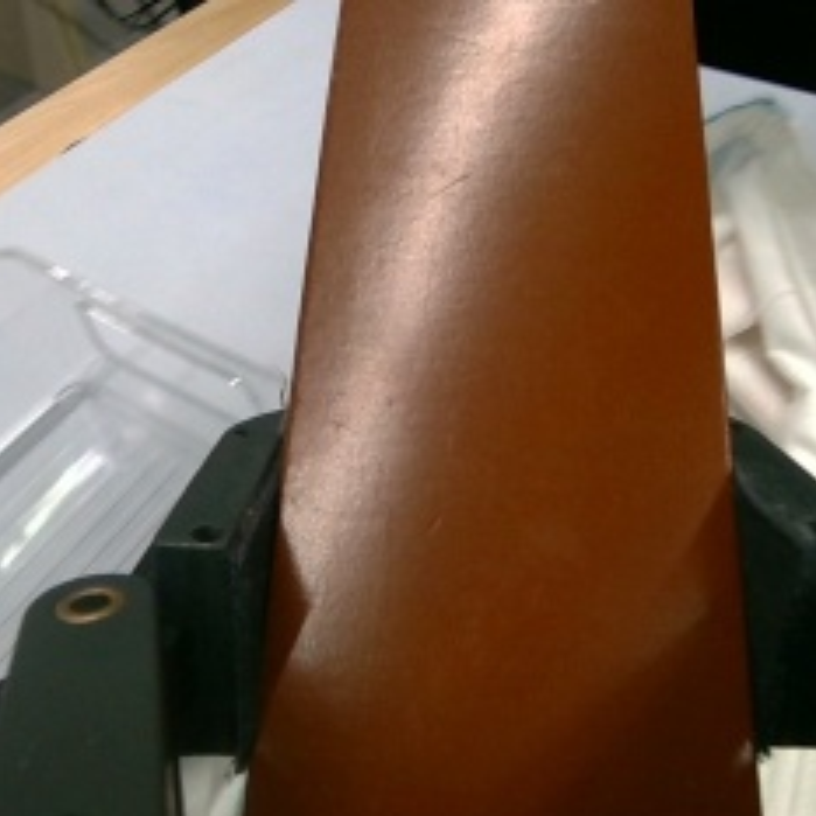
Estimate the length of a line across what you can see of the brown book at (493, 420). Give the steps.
True size ~ 4.8 cm
Edge pixels: (288, 420), (726, 420)
Size in the image = 726 - 288 = 438 px
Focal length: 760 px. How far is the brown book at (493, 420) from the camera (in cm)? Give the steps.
Depth = focal length * true size / size in the image = 760 * 4.8 / 438 = 8.3 cm
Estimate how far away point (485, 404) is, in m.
0.084
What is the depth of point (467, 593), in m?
0.077
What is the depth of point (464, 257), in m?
0.089
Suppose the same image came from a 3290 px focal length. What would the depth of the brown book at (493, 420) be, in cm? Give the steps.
Depth = focal length * true size / size in the image = 3290 * 4.8 / 438 = 36.1 cm
